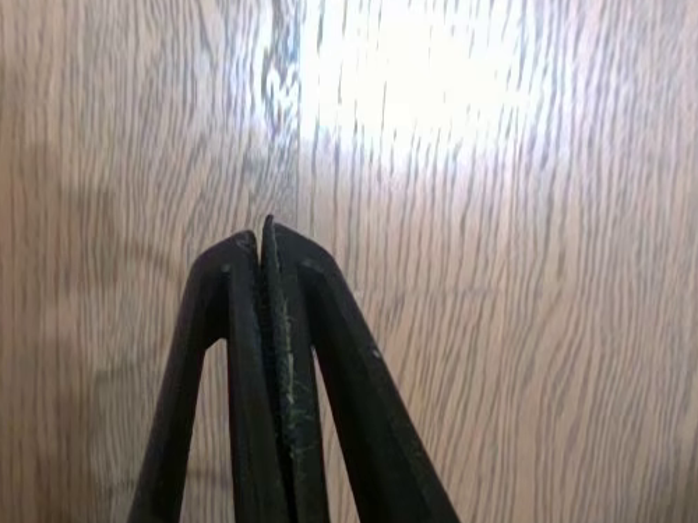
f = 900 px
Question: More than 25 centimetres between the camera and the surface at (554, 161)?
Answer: yes

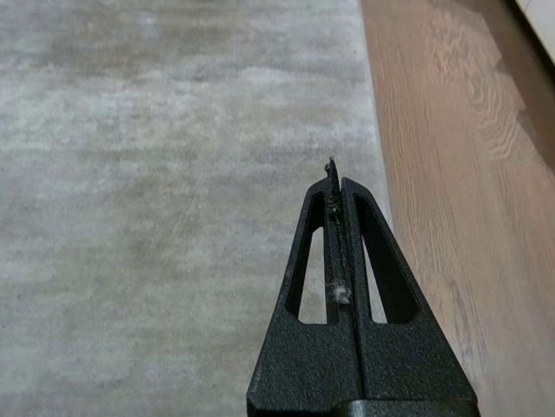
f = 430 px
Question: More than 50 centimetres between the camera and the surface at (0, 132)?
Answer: yes

